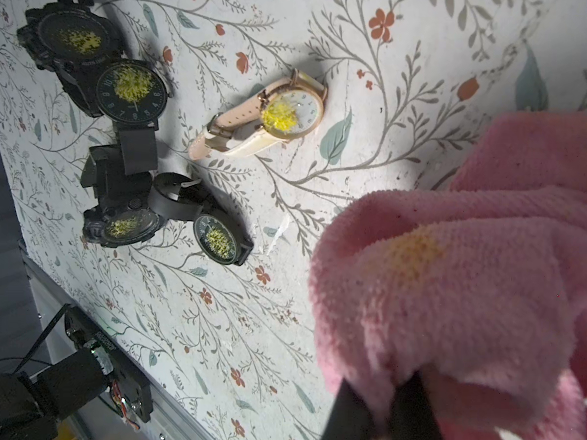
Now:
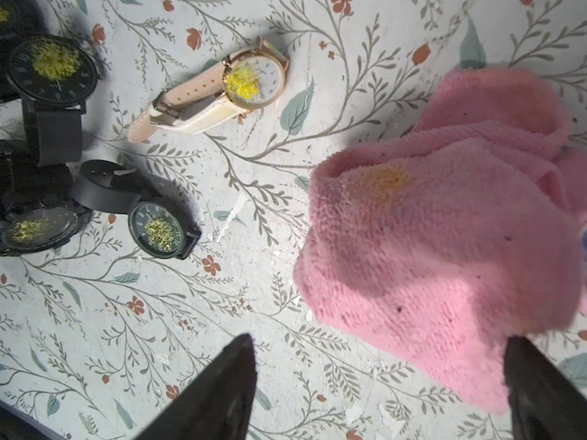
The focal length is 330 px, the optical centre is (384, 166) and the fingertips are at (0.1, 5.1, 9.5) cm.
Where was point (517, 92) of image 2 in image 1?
out of view
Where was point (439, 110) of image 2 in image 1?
[485, 158]
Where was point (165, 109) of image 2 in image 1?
[218, 131]
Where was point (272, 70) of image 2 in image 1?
[309, 101]
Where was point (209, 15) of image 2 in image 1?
[255, 40]
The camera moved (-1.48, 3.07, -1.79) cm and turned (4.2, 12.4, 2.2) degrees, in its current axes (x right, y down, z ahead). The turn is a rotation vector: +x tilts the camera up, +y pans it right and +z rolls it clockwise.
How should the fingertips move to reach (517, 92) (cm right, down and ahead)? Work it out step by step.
Match in image 1: out of view, so can't triangulate
Depth by eye ≈ 14.4 cm
Right of the camera ≈ 5.8 cm
Down from the camera ≈ -3.0 cm
From the fingertips = (right, down, depth) - fingertips = (5.8, -3.0, 14.4) - (0.1, 5.1, 9.5) = (5.7, -8.1, 4.9) cm
Between the fingers? no
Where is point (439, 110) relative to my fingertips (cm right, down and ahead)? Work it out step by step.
Match in image 1: (485, 158)
Lens distortion: small
Without the rotation = (485, 158) rotated by (-4.2, -12.4, -2.2) degrees = (411, 180)
Disparity in y = 180 - 110 = 70 px
Pixels from centre = 180 - 166 = 14 px
Depth = (focal length × move down - pixels from centre × move ahead) / disparity = (330 × 3.07 - 14 × (-1.79)) / 70 = (1013.1 - (-25.06)) / 70 = 1038.16 / 70 = 14.8 cm
Right of the camera = (x - centre x) × depth / focal length = (439 - 384) × 14.8 / 330 = 2.5 cm
Down from the camera = (y - centre y) × depth / focal length = (110 - 166) × 14.8 / 330 = -2.5 cm
From the fingertips = (right, down, depth) - fingertips = (2.5, -2.5, 14.8) - (0.1, 5.1, 9.5) = (2.4, -7.6, 5.3) cm
Between the fingers? no
